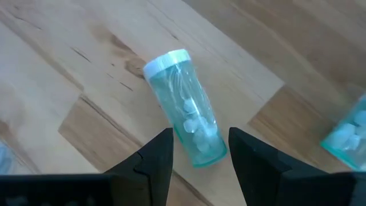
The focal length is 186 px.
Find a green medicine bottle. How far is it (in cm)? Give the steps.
Pixel: (186, 131)
Opposite edges: (162, 55), (210, 164)
Span in pixels = √((210 - 162)² + (164 - 55)²) = 119 px
Real span ≈ 6.9 cm
Distance = focal length · real span / span in pixels = 186 · 6.9 / 119 = 10.8 cm
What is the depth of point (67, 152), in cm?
14.2
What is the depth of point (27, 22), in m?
0.136
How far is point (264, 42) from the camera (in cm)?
10.4
